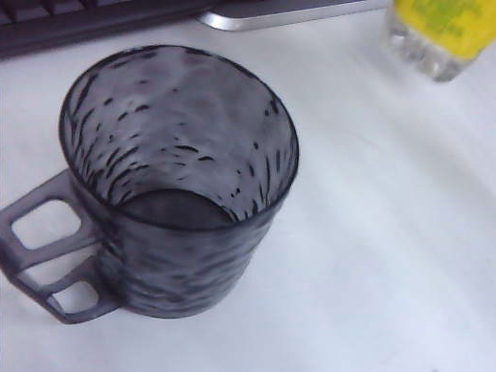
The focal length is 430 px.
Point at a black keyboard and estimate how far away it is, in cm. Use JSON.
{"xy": [29, 24], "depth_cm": 23.2}
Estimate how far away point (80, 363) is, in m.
0.189
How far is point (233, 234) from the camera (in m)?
0.141
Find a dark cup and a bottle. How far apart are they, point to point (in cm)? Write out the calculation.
Dark cup: at (180, 145), depth ≈ 21.3 cm
Bottle: at (439, 35), depth ≈ 23.5 cm
Difference across the image ≈ 14.7 cm
Depth difference = 23.5 − 21.3 = 2.2 cm
Distance = √(difference across the image² + depth difference²) = √(14.7² + 2.2²) = 14.9 cm
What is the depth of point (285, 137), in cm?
17.1
